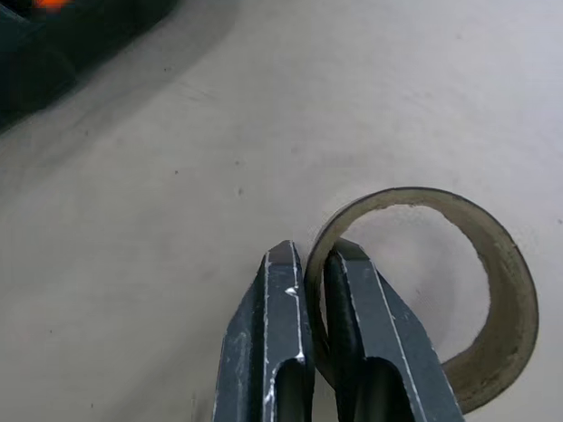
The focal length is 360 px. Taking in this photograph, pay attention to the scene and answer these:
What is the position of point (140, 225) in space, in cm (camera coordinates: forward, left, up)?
(10.2, 4.1, -0.4)

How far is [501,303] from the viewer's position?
0.096 metres

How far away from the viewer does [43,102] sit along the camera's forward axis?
0.108 meters

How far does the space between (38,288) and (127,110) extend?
0.059m

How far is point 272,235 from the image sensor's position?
0.104m

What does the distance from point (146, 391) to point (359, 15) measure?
0.464ft

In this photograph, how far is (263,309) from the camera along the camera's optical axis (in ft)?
0.222

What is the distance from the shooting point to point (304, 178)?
110mm

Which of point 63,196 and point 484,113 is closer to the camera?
point 63,196

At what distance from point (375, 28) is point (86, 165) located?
0.363ft

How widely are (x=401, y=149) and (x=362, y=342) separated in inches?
2.85

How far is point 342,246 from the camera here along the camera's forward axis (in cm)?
9.0

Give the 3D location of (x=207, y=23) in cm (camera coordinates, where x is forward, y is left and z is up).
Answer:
(12.6, 2.7, 6.7)

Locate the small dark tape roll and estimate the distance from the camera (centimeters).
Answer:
[496, 292], 9.9 centimeters

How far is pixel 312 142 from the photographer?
0.376ft

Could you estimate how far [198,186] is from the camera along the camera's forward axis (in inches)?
4.22
